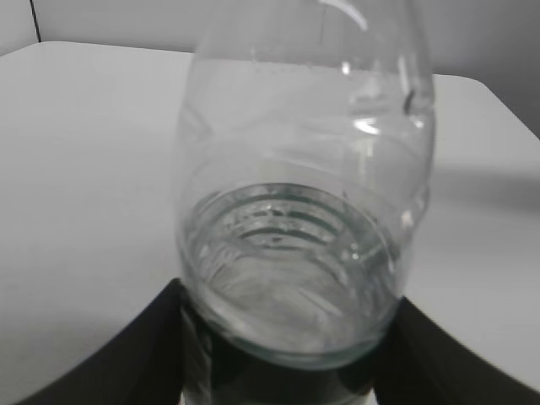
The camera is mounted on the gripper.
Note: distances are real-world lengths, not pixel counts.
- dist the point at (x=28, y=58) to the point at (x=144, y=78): 12.7 cm
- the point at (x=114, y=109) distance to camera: 38.5 cm
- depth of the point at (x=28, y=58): 45.1 cm
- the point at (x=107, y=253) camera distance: 23.6 cm
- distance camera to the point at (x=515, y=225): 28.2 cm
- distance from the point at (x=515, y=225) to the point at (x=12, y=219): 32.0 cm
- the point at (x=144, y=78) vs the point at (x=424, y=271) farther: the point at (x=144, y=78)
